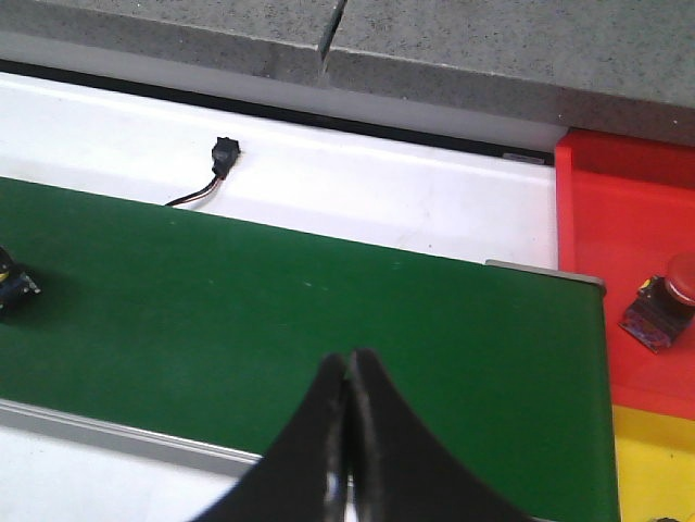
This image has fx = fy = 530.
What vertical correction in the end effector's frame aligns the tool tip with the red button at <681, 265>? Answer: 6.3 centimetres down
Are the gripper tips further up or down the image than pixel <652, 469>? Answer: up
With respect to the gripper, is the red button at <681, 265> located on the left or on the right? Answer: right
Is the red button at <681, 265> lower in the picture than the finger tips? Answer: no
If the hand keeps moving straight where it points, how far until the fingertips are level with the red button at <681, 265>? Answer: approximately 22.8 centimetres
